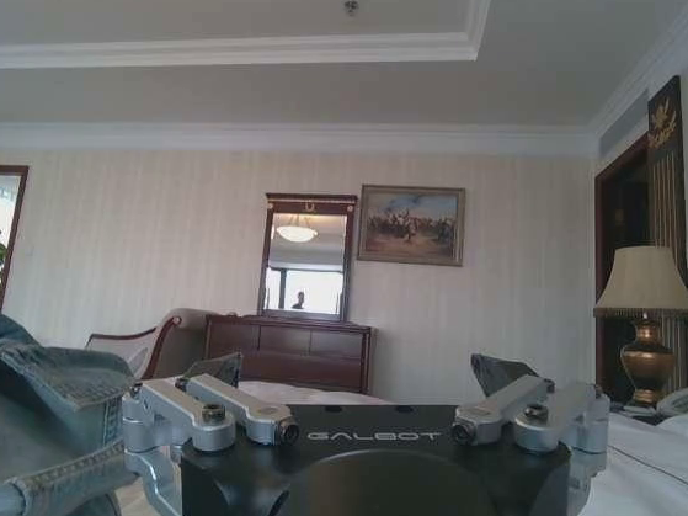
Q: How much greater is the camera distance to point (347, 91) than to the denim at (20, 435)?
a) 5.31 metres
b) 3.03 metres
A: b)
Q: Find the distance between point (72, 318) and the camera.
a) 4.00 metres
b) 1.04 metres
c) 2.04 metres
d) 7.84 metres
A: a)
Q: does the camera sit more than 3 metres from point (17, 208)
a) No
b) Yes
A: b)
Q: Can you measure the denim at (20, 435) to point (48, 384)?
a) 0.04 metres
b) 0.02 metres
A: a)
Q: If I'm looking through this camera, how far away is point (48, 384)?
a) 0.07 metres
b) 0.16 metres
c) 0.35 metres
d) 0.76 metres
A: c)
